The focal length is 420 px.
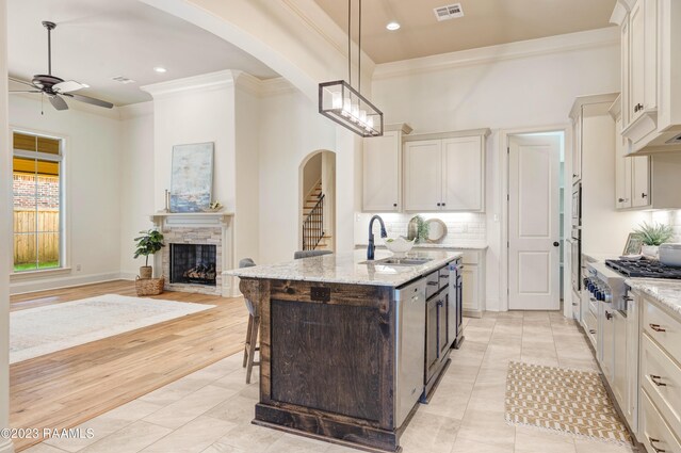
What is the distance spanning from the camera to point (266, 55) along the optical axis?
14.7 ft

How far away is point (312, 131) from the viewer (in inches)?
277

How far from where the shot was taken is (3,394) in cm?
209

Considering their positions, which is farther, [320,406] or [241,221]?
[241,221]

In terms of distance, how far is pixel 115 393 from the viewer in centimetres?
307

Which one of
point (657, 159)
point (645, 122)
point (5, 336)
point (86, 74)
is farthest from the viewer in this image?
point (86, 74)

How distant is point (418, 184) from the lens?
5894 millimetres

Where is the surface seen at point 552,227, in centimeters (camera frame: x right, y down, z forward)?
(295, 1, 577)

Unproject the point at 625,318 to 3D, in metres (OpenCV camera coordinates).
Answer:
(1.63, 0.53, 2.38)

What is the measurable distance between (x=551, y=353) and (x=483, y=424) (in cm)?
174

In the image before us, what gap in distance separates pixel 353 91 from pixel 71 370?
3347mm

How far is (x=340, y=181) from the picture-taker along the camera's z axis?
20.3 feet

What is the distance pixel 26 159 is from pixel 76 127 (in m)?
1.10

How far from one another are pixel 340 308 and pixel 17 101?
7830 mm

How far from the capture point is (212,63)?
21.0 feet

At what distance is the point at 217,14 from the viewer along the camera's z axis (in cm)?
365

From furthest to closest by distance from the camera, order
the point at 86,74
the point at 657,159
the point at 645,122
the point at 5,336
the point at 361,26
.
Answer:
the point at 86,74 → the point at 361,26 → the point at 657,159 → the point at 645,122 → the point at 5,336

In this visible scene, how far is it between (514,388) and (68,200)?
839cm

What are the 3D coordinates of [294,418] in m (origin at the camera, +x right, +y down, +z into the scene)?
(-0.27, 1.14, 2.48)

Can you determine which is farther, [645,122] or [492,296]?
[492,296]

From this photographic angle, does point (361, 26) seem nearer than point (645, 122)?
No

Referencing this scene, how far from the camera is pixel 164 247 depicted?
745 centimetres

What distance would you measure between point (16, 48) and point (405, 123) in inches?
218
